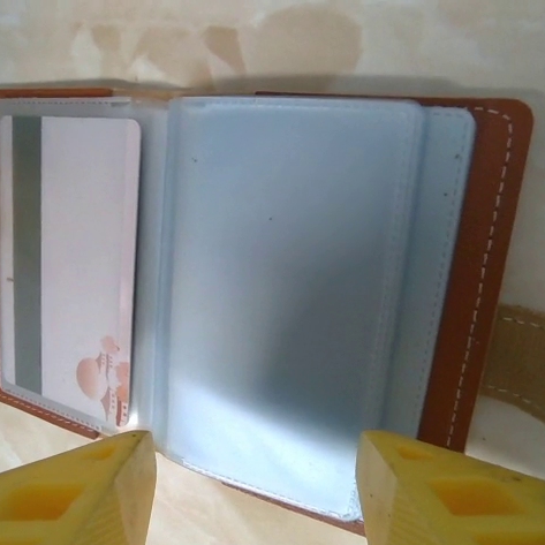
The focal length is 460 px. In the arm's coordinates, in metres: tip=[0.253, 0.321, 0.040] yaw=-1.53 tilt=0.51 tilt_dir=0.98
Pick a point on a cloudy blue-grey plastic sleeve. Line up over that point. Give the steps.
Cloudy blue-grey plastic sleeve: pixel (288, 288)
Spot straight below the gripper: (289, 413)
Offset right in the picture ≈ -0.001 m
Offset up in the picture ≈ 0.031 m
Picture right, in the arm's axes = (cos(yaw), sin(yaw)) = (cos(-1.53), sin(-1.53)) = (0.041, -0.999)
Picture up, in the arm's axes = (-sin(yaw), cos(yaw)) = (0.999, 0.041)
Move = offset right * picture right + offset up * picture up = -0.001 * (0.041, -0.999) + 0.031 * (0.999, 0.041) = (0.031, 0.002) m
Target = tip + move = (0.253, 0.321) + (0.031, 0.002) = (0.284, 0.323) m
Distance to move = sqrt(0.031^2 + 0.002^2) = 0.031 m
Already lined up (within 0.02 m)? 0.031 >= 0.02, so no
